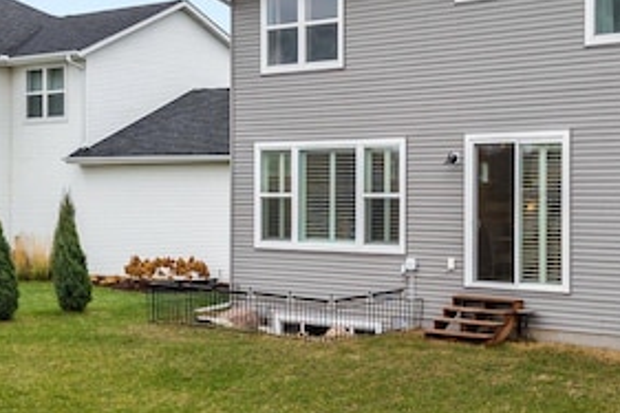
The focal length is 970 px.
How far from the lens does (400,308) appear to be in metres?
13.4

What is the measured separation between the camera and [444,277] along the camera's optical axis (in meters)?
13.0

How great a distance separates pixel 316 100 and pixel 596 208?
4.70 m

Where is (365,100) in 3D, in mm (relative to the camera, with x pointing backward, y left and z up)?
(-13842, -795, 1507)

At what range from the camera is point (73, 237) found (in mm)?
16078

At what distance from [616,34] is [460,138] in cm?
248

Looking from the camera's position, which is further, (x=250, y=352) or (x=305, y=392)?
(x=250, y=352)

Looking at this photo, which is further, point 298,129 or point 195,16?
point 195,16

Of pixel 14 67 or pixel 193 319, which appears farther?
pixel 14 67

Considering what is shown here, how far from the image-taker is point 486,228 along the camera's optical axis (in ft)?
41.3

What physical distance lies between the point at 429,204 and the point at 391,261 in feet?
3.37

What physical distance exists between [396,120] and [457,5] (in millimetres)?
1784

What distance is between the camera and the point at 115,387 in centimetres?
977

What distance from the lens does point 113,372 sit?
1062cm

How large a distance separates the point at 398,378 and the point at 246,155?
624 centimetres

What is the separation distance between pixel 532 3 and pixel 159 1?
1481 cm

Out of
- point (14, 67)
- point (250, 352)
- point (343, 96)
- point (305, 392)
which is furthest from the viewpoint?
point (14, 67)

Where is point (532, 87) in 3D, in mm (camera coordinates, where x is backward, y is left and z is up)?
(-12076, -2808, 1500)

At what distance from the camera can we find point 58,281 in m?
16.1

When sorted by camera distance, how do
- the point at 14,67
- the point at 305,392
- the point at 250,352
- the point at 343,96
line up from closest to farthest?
the point at 305,392
the point at 250,352
the point at 343,96
the point at 14,67

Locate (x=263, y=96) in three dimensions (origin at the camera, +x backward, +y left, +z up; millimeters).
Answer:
(-15084, 697, 1695)

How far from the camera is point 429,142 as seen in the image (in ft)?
43.0

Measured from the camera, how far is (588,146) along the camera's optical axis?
1160 centimetres
